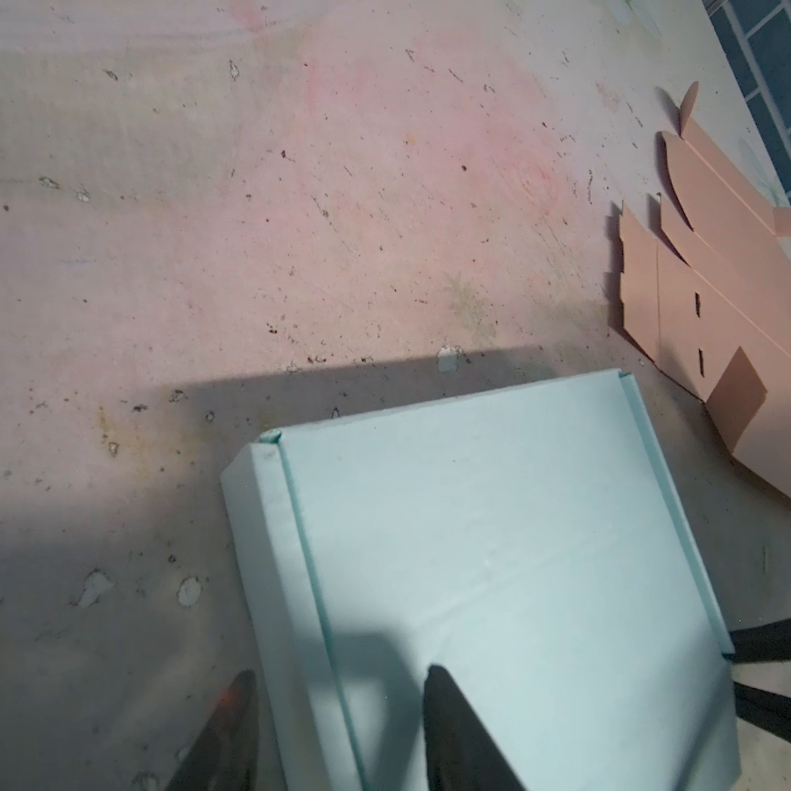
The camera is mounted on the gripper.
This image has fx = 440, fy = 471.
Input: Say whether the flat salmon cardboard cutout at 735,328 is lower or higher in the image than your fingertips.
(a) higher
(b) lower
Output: a
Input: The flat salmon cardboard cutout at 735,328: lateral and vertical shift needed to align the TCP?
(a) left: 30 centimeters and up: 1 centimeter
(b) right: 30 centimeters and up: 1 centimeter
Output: b
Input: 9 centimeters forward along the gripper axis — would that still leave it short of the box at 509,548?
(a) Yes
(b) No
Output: b
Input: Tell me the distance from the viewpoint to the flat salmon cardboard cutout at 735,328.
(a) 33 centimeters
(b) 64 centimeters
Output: a
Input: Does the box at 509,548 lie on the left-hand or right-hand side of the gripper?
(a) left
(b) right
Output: b
